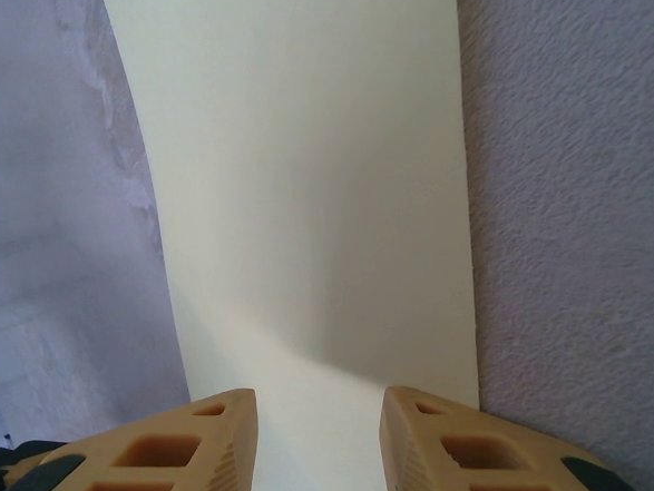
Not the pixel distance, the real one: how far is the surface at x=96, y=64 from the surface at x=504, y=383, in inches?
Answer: 5.6 inches
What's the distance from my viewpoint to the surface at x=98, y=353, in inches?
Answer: 8.4 inches
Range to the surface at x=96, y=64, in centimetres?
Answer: 13.4 centimetres
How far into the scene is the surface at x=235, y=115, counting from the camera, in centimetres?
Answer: 9.9 centimetres
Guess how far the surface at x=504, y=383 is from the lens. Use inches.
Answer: 2.9 inches
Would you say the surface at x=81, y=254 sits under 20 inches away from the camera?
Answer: Yes
